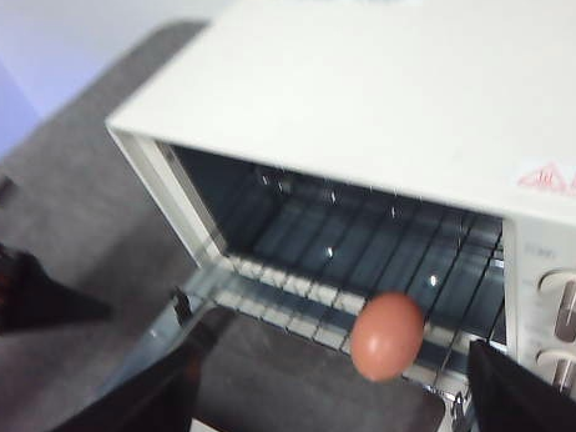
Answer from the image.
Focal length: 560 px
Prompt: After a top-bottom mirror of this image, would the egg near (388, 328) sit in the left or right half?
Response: right

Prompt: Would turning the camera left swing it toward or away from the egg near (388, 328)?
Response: away from

